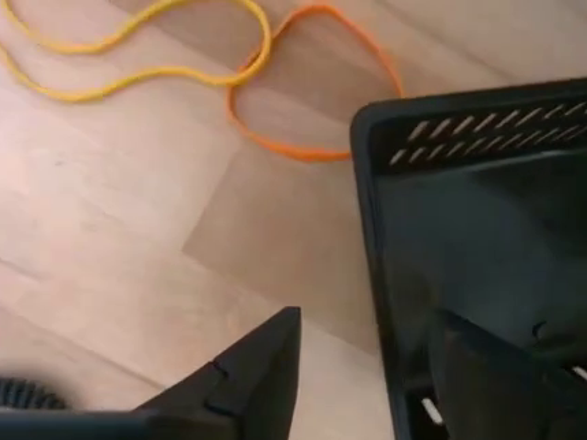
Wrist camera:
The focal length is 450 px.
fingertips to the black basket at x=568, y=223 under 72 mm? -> no
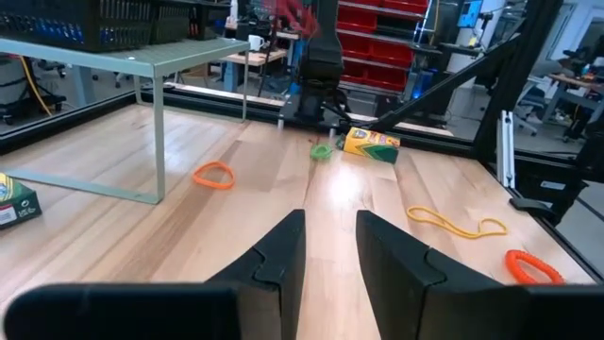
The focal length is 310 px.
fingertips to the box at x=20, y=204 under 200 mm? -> no
